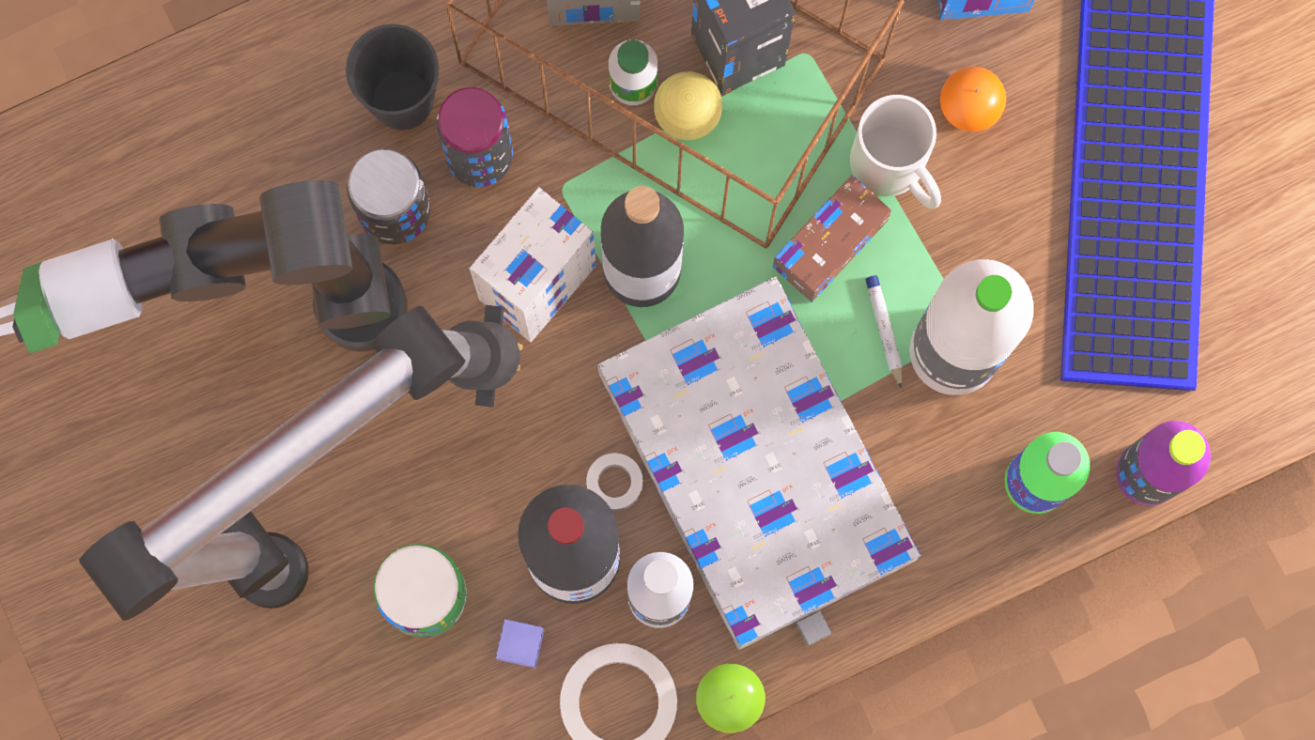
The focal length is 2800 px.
is the point at (1268,561) nearer to camera compared to the bottle located at (970,327)

No.

is the keyboard located at (1137,193) nearer to camera compared to the point at (162,531)

No.

Need the farther of the point at (455,374) and the point at (301,43) from the camera.

The point at (301,43).

How far is the point at (639,349) from me, looking through this camera (meters)?

2.66 meters.

